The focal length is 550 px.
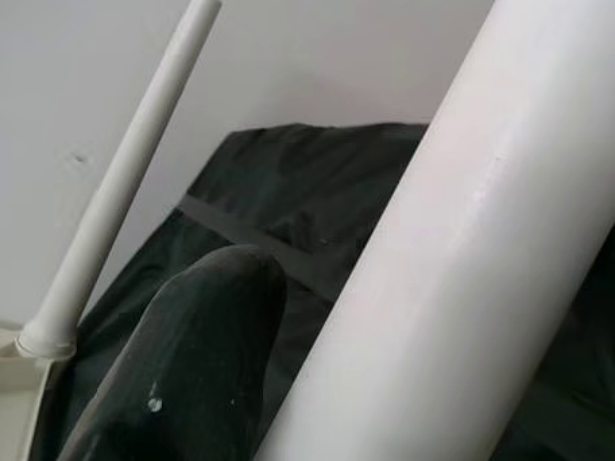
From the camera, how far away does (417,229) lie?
0.255ft

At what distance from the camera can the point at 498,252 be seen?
0.071 m

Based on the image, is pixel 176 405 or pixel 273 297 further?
pixel 273 297

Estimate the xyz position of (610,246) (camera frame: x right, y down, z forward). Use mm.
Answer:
(45, 2, 77)

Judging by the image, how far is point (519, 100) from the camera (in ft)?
0.238

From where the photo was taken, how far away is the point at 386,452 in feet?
0.240

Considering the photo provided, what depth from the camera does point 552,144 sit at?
7.0 centimetres

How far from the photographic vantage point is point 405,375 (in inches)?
2.92

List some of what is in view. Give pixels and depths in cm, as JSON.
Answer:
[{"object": "leg", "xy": [491, 220], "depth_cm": 7.2}]

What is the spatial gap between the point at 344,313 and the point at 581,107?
0.045m

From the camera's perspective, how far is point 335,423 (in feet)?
0.249

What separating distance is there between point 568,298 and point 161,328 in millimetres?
57

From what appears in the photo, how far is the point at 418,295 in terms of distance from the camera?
0.245 feet

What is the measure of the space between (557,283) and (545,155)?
0.059 ft

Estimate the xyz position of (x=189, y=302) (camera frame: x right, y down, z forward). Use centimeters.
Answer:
(-1.6, 1.0, 7.5)
